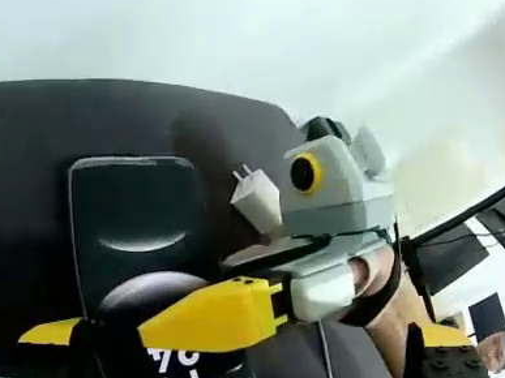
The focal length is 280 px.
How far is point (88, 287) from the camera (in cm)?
11.2
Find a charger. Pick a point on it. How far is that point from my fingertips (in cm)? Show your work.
Where the fingertips would meet: at (237, 309), depth: about 12.4 cm
Charger: at (255, 196), depth: about 24.6 cm
Ahead = object depth - fingertip depth = 24.6 - 12.4 = 12.2 cm
Right of the fingertips: about 1.4 cm
Down from the fingertips: about -5.6 cm
Total distance = sqrt(ahead^2 + right^2 + down^2) = sqrt(12.2^2 + 1.4^2 + (-5.6)^2) = 13.5 cm
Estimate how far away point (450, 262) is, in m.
0.660
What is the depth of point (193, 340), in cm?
9.8
